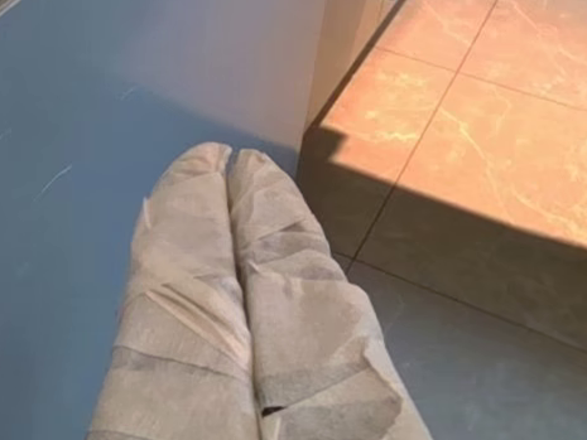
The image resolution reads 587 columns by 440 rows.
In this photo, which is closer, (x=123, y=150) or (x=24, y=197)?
(x=24, y=197)

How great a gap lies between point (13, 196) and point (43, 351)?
155 millimetres

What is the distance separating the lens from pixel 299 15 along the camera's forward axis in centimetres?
85.7

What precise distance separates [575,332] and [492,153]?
41.5 cm

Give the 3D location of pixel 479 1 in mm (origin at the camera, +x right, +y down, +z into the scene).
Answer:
(415, -508, 2031)

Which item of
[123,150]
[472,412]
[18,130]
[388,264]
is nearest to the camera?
[18,130]

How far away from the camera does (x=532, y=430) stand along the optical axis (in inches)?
47.62

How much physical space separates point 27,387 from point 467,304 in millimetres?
914

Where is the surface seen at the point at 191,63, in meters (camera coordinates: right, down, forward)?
(-0.080, -0.120, 0.629)

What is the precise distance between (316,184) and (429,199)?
7.82 inches

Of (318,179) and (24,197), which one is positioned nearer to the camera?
(24,197)

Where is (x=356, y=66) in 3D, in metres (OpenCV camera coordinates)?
(0.121, -0.323, 1.783)

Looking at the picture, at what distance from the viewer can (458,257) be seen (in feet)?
4.675

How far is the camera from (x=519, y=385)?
1.262 m

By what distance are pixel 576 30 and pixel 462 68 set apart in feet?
1.078

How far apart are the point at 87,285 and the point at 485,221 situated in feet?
3.330

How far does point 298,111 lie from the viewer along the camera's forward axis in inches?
39.51

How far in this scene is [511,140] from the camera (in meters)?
1.665

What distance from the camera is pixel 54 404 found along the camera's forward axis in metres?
0.617

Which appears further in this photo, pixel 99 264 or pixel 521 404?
pixel 521 404

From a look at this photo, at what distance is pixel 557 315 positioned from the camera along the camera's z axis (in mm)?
1362

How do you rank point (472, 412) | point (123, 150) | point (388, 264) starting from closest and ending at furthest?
point (123, 150) → point (472, 412) → point (388, 264)

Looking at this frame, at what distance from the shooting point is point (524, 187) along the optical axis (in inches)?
61.82
